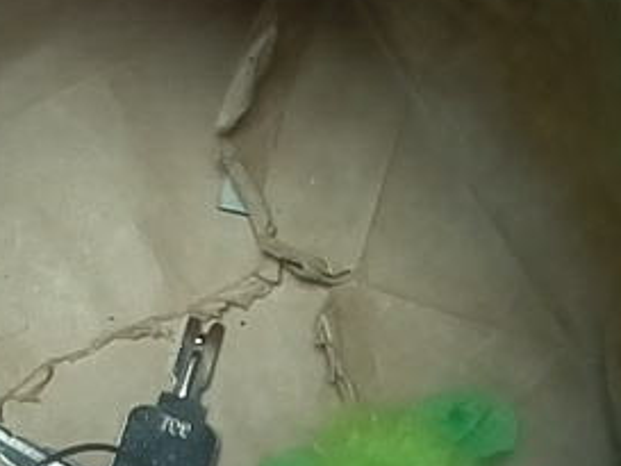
The depth of the paper bag at (105, 146) is 7.3 inches.
The range from the camera to the spot at pixel (292, 37) is 7.8 inches.
As the crow flies, the paper bag at (105, 146) to the spot at pixel (96, 264) is 1.2 inches.
The depth of the spot at pixel (112, 423) is 6.6 inches.
The image puts the spot at pixel (585, 23) at a depth of 6.4 inches.
